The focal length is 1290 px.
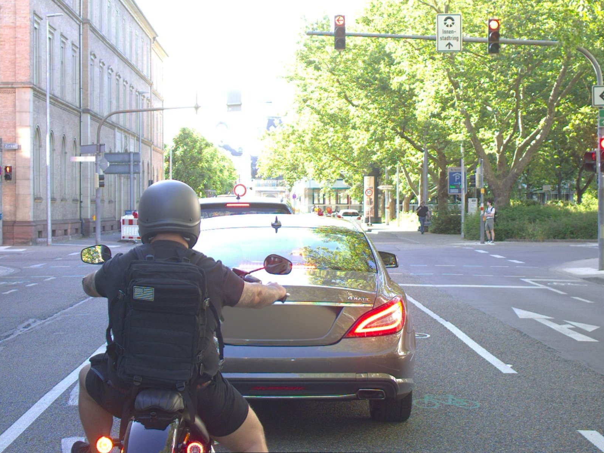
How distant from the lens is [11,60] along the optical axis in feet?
158

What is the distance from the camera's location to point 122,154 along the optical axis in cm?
6467

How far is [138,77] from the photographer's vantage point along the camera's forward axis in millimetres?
74969

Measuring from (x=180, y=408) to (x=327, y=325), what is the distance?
3.22m

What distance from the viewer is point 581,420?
931 cm

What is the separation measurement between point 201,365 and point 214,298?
0.87 ft

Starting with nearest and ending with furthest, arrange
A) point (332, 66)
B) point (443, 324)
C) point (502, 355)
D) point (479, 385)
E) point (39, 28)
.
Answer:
point (479, 385), point (502, 355), point (443, 324), point (39, 28), point (332, 66)

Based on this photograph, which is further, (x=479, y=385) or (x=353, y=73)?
(x=353, y=73)

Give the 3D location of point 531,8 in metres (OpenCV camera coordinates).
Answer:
(8.70, -8.21, 49.16)

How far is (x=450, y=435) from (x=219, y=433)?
3.76 metres

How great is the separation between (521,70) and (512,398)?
136 feet

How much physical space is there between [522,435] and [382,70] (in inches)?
2442

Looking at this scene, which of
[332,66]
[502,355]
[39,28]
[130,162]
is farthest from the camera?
[332,66]

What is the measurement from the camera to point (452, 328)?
52.3ft

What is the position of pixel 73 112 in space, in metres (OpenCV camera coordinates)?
(-9.77, -4.84, 55.10)

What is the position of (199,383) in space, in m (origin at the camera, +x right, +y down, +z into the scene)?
(-0.39, 0.59, 4.91)

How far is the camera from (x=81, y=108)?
57.0m

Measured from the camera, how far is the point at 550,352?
13.7 meters

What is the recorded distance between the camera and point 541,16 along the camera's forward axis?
1920 inches

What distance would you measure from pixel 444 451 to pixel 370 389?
63 cm

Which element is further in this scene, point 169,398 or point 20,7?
point 20,7

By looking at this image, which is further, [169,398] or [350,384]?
[350,384]

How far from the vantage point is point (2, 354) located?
13489mm
